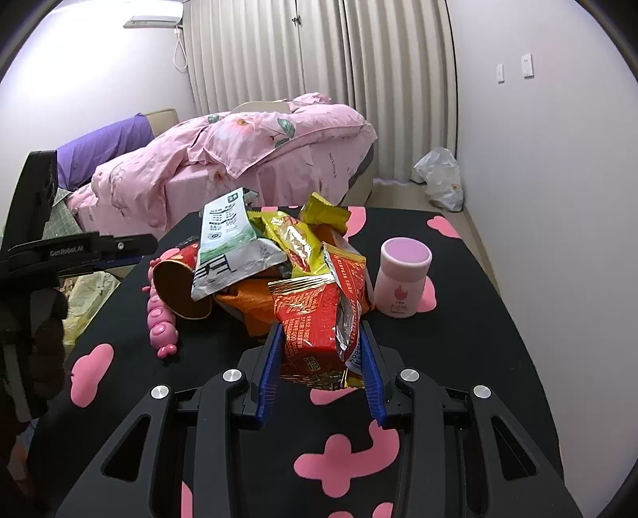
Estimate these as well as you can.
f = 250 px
Query: Of the red snack wrapper at 315,327 and the spot at 247,301, which has the smaller depth?
A. the red snack wrapper at 315,327
B. the spot at 247,301
Result: A. the red snack wrapper at 315,327
Query: Can you measure the pink-capped bottle at 403,279 to the spot at 376,264?
A. 0.22 m
B. 0.15 m
C. 0.10 m
Result: C. 0.10 m
Query: Please tell me the depth of the pink-capped bottle at 403,279 as seen from the camera.
A. 0.13 m
B. 0.08 m
C. 0.21 m
D. 0.35 m
Result: C. 0.21 m
Query: Tell me: the spot at 404,325 or the spot at 376,264, which is nearer the camera?
A. the spot at 404,325
B. the spot at 376,264
Result: A. the spot at 404,325
Query: What's the z-distance of the spot at 401,127 from the camera?
A. 3.51 m
B. 0.45 m
C. 1.77 m
D. 0.90 m
Result: C. 1.77 m
Query: Looking at this photo, what's the depth of the spot at 289,132?
A. 0.25 m
B. 0.52 m
C. 2.33 m
D. 1.10 m
Result: B. 0.52 m
Query: What is the distance between the spot at 404,325 and the red snack wrapper at 315,327, measured point to point?
A. 0.15 m
B. 0.35 m
C. 0.23 m
Result: A. 0.15 m
